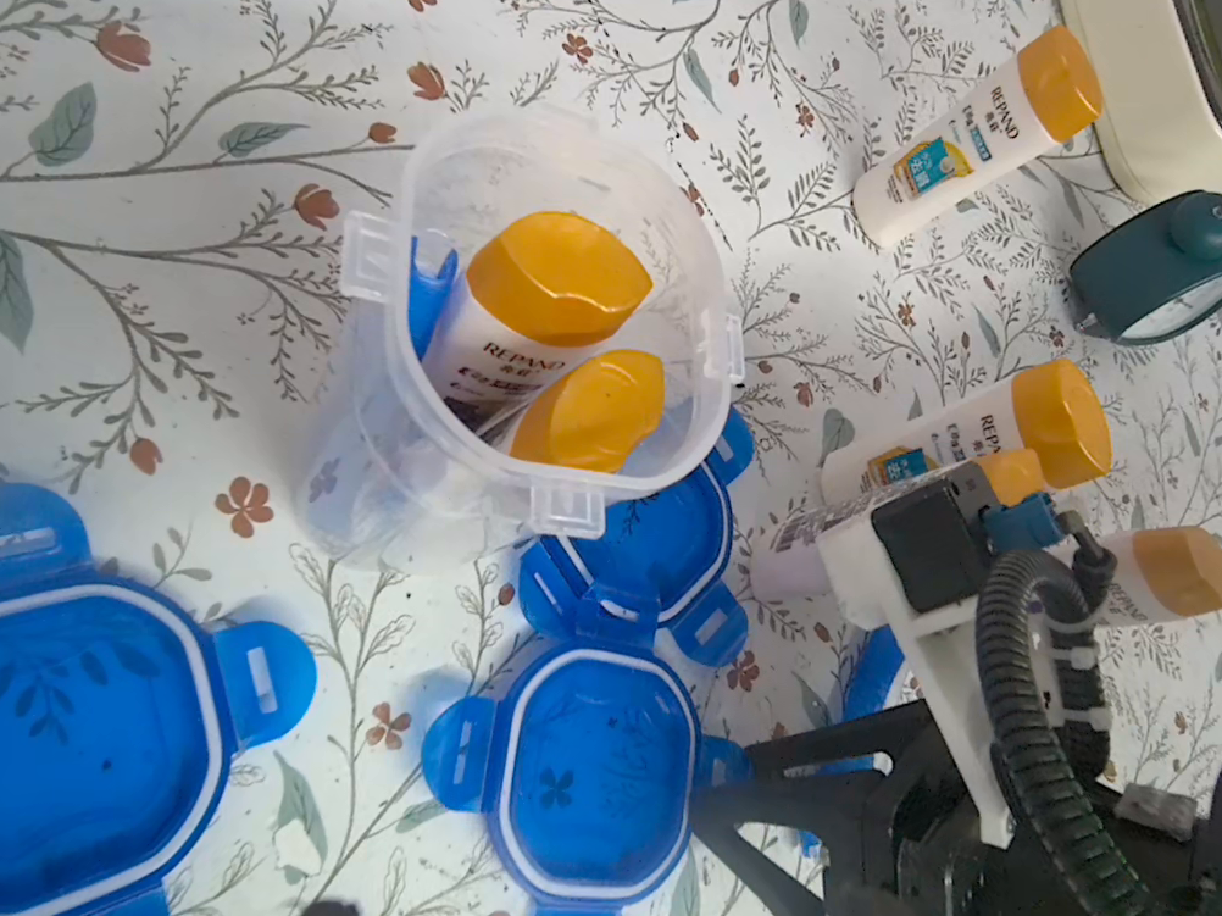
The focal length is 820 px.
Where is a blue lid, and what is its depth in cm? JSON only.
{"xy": [634, 581], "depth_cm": 30.7}
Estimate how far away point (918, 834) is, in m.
0.228
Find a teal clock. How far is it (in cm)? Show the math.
Position in the image: (1162, 271)
Endpoints: (1153, 207), (1217, 312)
Apparent size = √((1217 − 1153)² + (312 − 207)²) = 123 px
Real size ≈ 7.9 cm
Depth = focal length × real size ÷ apparent size = 820 × 7.9 ÷ 123 = 52.7 cm
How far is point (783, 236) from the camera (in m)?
0.404
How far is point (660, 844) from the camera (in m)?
0.288
